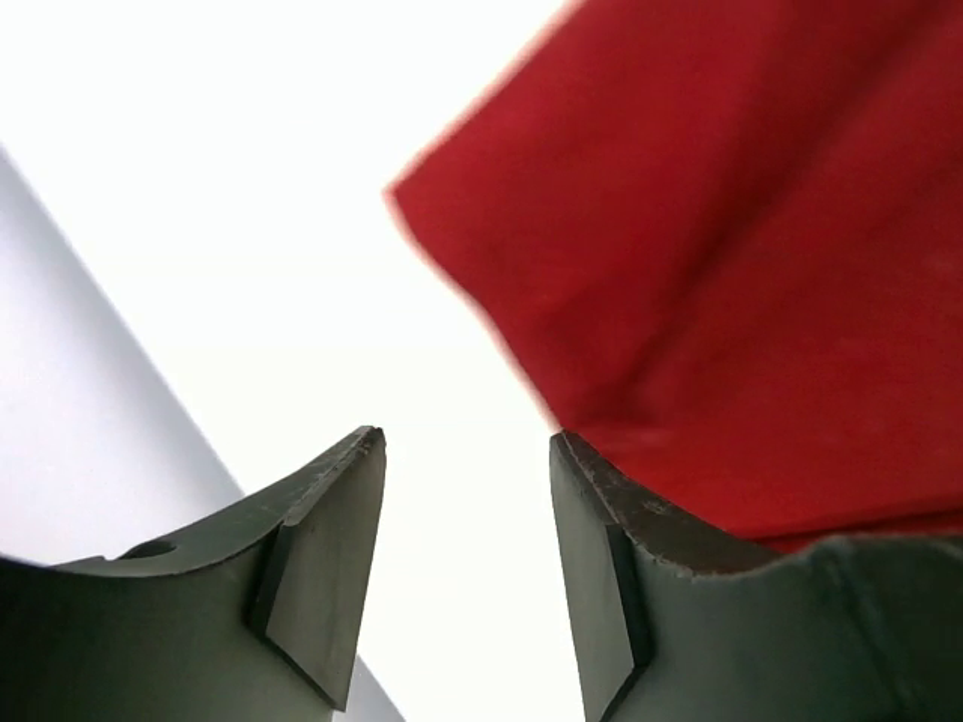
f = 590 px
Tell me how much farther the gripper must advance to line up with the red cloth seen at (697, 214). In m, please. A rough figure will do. 0.05
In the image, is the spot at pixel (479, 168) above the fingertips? yes
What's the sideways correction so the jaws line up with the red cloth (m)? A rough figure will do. right 0.06
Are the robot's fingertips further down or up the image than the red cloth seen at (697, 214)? down
